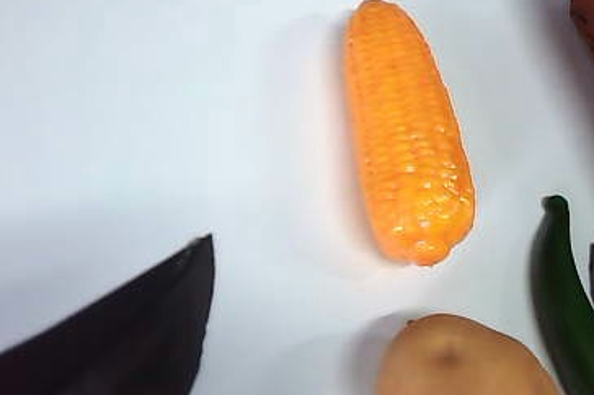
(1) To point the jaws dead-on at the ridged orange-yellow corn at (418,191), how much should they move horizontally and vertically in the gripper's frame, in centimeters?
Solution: right: 1; down: 7
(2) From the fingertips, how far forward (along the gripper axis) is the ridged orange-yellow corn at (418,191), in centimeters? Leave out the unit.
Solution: 16
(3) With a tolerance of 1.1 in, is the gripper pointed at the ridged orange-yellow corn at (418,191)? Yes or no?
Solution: No
